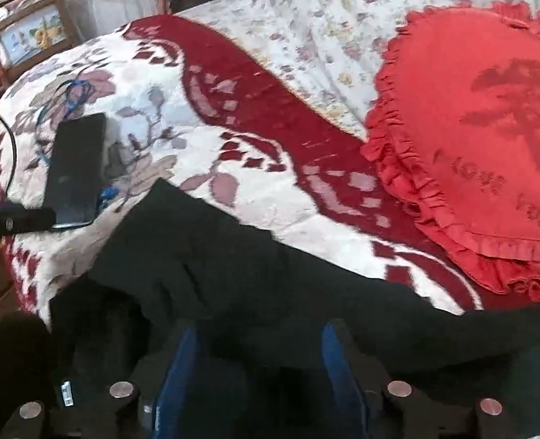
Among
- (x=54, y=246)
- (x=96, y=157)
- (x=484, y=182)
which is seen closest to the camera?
(x=484, y=182)

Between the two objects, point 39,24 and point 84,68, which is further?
point 39,24

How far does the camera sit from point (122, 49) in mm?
465

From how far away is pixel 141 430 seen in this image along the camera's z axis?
0.060m

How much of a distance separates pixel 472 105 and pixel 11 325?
1.645 feet

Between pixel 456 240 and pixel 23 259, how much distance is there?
1.551 feet

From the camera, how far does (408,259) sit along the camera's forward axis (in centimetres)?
24.2

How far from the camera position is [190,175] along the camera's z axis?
1.138 feet

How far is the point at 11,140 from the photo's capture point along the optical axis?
13.89 inches

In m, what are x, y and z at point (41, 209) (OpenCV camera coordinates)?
(-0.150, -0.010, 0.172)

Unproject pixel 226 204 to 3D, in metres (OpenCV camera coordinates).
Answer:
(-0.041, -0.014, 0.303)

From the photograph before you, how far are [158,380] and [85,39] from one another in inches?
61.94

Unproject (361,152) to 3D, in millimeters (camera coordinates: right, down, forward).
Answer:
(106, -79, 358)

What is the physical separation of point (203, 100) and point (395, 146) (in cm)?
26.7

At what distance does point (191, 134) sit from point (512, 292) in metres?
0.414

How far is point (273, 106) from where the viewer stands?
1.425 feet

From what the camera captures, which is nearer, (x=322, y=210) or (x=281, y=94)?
(x=322, y=210)

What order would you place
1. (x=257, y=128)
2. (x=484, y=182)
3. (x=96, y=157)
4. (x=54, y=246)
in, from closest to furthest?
(x=484, y=182)
(x=54, y=246)
(x=96, y=157)
(x=257, y=128)

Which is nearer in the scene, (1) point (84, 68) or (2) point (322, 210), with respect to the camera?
(2) point (322, 210)

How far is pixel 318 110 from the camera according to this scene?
0.445 meters

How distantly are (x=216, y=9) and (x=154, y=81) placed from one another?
1.300ft

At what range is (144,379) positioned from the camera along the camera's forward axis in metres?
0.077

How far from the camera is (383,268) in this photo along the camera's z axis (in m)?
0.237
